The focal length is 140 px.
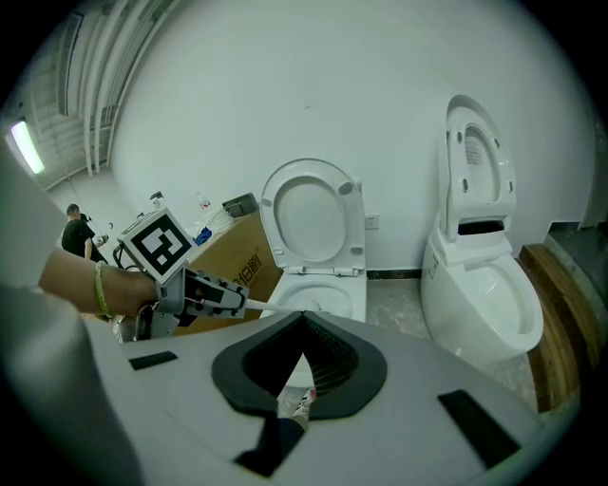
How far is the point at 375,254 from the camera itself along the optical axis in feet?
2.669

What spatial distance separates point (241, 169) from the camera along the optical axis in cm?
73.4

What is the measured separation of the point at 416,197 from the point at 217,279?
81.0cm

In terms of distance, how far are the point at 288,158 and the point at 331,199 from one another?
1.289 feet

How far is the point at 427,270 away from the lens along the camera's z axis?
55.7 centimetres

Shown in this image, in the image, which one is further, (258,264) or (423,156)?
(258,264)

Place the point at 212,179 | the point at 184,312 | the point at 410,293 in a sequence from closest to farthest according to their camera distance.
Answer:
1. the point at 184,312
2. the point at 410,293
3. the point at 212,179

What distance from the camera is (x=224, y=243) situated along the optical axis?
0.553 metres

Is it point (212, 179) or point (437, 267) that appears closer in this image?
point (437, 267)

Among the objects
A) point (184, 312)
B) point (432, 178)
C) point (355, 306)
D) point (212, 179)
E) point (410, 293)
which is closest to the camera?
point (184, 312)

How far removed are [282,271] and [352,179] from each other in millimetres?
768

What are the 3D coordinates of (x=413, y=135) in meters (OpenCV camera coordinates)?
(0.453, -0.444, 0.427)

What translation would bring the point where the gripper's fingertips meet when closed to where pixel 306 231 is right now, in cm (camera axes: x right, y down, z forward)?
(1.4, -9.2, 39.0)

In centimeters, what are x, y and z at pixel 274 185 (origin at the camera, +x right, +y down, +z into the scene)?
(-9.9, -18.5, 44.6)

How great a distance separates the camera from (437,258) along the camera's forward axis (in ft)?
1.476

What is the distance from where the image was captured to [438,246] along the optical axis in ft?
1.488

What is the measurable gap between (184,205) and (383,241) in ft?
5.090

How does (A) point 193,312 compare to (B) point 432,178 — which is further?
(B) point 432,178

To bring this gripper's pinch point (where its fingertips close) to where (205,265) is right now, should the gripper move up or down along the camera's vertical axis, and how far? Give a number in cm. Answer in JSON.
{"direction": "down", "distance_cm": 3.2}

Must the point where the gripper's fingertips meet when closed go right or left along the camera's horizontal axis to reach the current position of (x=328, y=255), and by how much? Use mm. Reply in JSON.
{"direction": "right", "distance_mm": 92}

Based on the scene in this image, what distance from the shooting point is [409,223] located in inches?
25.40

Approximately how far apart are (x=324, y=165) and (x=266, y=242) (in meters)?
0.572

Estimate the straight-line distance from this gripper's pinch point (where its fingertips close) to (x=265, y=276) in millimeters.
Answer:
737

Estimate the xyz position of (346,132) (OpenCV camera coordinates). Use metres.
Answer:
(0.179, -0.470, 0.514)

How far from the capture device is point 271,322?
0.290 feet

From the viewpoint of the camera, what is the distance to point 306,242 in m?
0.517

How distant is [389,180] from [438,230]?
0.304 meters
